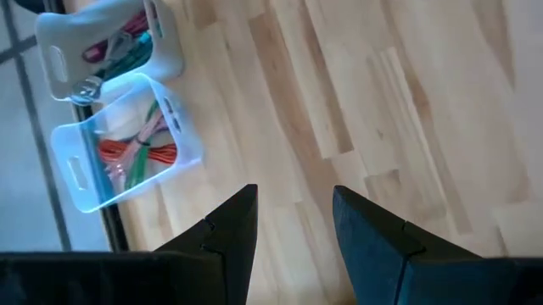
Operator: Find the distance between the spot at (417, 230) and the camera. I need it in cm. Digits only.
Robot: 7.0
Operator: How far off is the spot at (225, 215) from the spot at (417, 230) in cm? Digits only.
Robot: 5.1
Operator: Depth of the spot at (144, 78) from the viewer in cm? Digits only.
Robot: 37.3
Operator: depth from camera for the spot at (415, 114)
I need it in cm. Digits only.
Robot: 34.9
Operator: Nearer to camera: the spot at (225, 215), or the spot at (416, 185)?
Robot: spot at (225, 215)
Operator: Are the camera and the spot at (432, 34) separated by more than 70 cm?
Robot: nope
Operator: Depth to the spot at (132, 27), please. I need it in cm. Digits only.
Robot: 45.1
